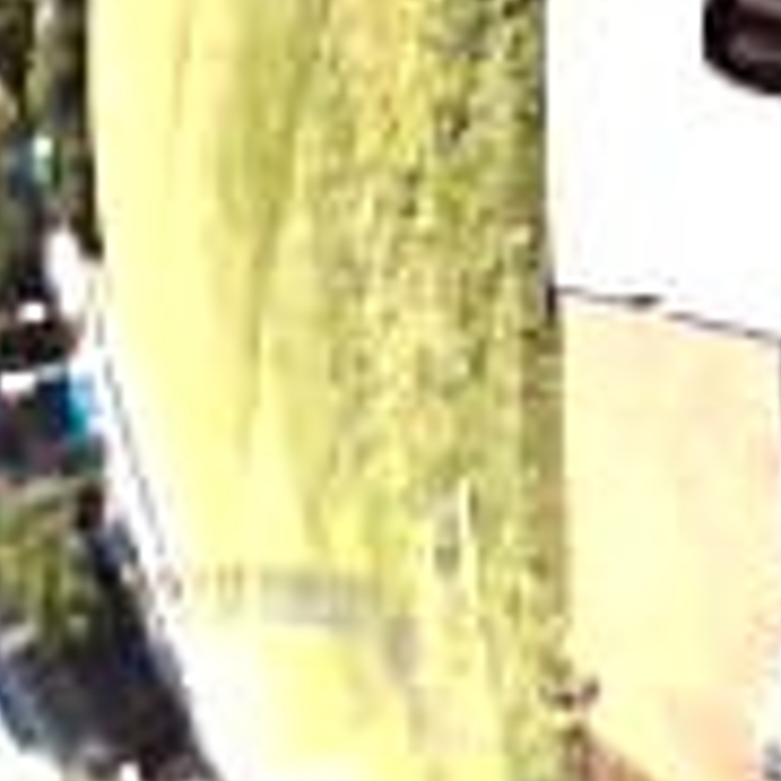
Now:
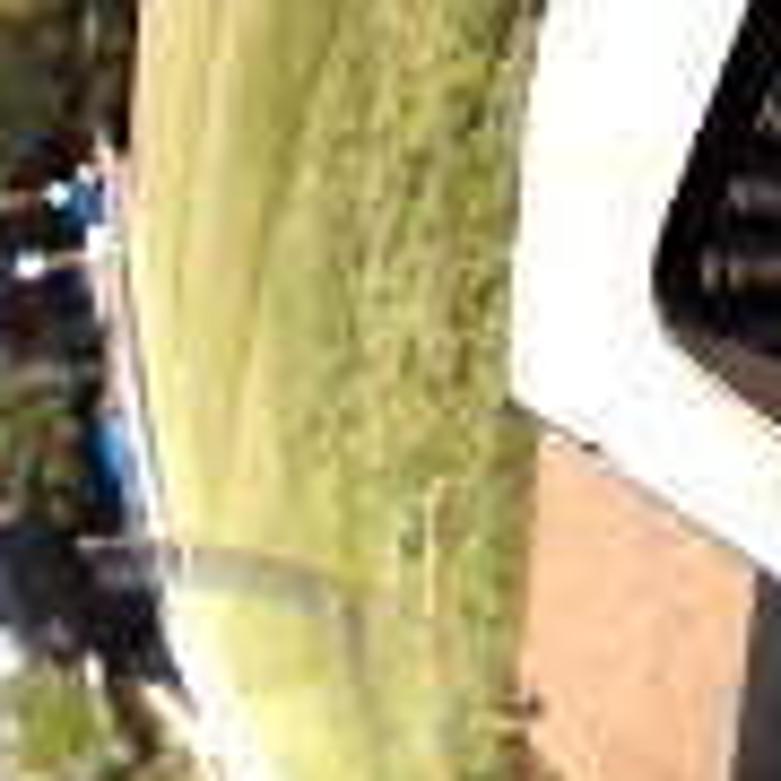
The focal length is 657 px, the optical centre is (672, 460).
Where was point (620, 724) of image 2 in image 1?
[680, 684]
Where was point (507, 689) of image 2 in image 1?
[560, 680]
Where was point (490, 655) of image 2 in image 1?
[538, 648]
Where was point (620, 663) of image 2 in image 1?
[673, 619]
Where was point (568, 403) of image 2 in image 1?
[621, 272]
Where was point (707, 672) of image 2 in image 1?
[761, 604]
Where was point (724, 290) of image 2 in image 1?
[753, 68]
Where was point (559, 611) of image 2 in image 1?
[604, 580]
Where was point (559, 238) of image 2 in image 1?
[591, 126]
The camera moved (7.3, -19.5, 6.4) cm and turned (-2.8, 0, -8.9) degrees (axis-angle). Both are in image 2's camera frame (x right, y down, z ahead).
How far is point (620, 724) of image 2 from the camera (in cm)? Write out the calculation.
In image 1: (680, 684)
Lens distortion: too large to triangulate
Depth by eye ~ 167.8 cm
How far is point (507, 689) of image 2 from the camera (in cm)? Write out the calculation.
In image 1: (560, 680)
Lens distortion: too large to triangulate
Depth by eye ~ 206.3 cm
